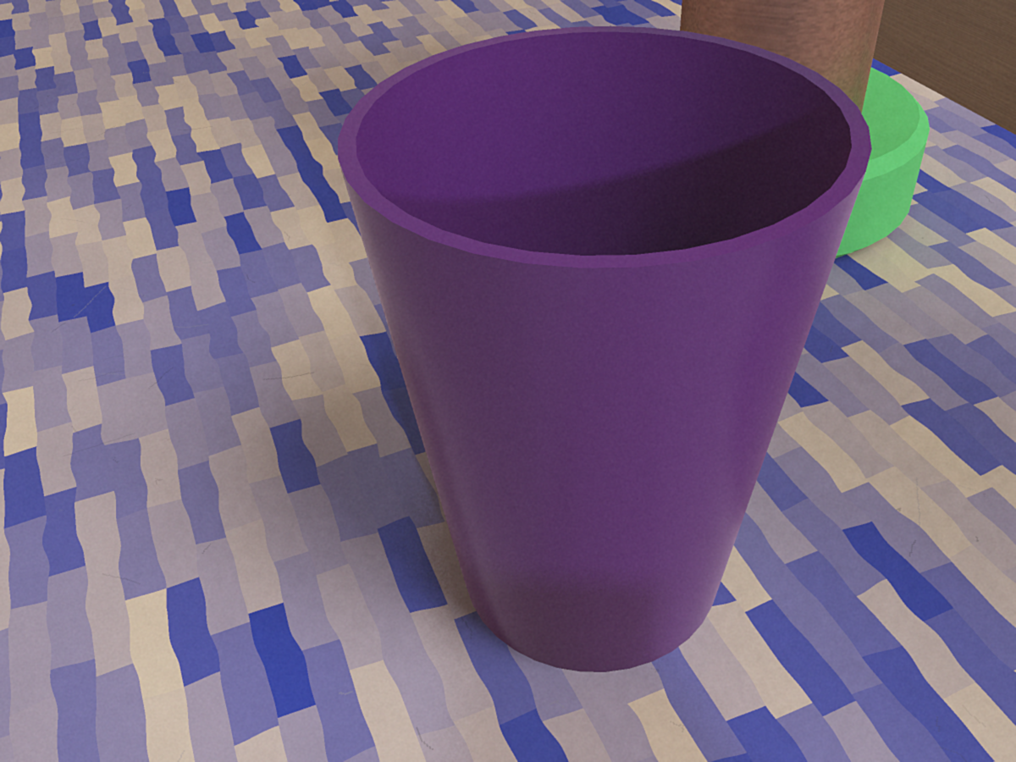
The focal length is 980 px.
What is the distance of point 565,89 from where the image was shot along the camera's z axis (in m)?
0.200

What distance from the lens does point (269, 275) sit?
0.338 m

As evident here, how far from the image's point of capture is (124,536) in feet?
0.818

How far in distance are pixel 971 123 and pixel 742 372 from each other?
312mm

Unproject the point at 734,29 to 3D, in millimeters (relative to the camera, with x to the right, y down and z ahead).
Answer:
(70, -109, 304)

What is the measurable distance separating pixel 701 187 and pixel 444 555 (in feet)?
0.350

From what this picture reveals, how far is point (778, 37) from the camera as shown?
0.300 meters

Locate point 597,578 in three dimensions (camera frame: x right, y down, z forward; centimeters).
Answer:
(1.7, 3.8, 18.6)

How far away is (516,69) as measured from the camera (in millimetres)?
195

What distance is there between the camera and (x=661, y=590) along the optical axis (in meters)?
0.193

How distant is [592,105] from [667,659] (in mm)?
120

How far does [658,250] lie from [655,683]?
94 millimetres

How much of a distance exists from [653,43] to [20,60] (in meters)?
0.425

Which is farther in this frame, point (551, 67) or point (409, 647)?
point (409, 647)

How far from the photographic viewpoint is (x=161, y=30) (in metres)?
0.523

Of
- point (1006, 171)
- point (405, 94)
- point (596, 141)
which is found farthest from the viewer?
point (1006, 171)

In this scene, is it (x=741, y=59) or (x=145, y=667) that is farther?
(x=145, y=667)

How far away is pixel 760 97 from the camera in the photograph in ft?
0.604

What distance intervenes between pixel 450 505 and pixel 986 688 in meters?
0.120

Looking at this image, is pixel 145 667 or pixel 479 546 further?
pixel 145 667

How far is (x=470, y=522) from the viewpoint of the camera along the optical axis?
0.191 meters

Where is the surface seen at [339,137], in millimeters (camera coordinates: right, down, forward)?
(-28, -41, 163)

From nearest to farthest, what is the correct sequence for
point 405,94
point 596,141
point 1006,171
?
point 405,94 < point 596,141 < point 1006,171
